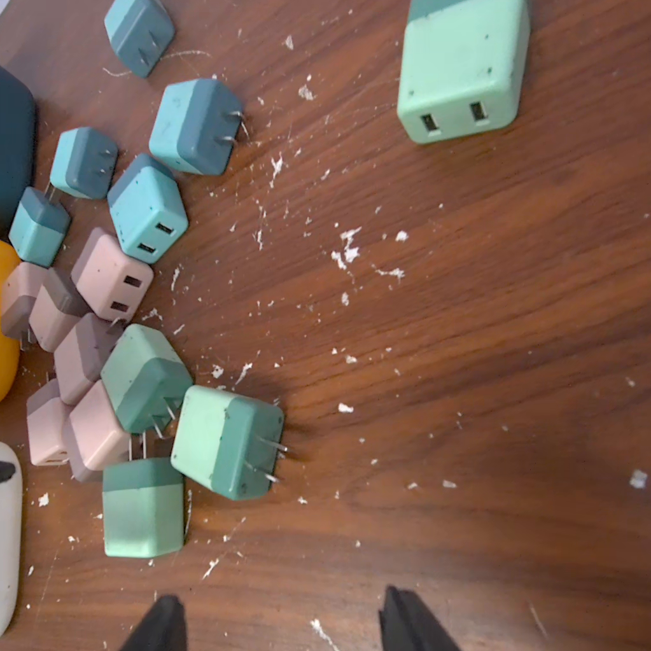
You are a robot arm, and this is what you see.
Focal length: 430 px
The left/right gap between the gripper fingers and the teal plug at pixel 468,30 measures 2.8 in right.
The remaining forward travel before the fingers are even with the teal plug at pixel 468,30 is 5.1 in.
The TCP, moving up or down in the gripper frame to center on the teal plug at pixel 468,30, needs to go 4.9 in up.
